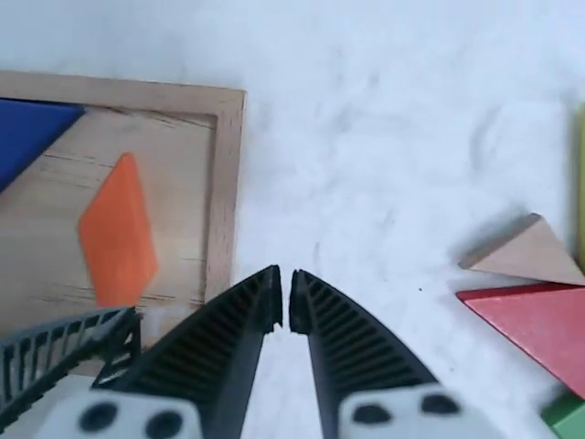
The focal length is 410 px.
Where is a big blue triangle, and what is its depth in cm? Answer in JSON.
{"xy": [27, 128], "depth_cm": 15.6}
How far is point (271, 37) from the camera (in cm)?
15.1
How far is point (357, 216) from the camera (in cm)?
16.2
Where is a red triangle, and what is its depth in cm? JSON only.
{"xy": [539, 320], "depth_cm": 15.7}
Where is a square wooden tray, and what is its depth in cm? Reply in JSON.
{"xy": [229, 183], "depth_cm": 16.1}
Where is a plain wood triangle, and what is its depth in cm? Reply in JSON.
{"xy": [530, 251], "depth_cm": 15.1}
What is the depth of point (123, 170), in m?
0.163
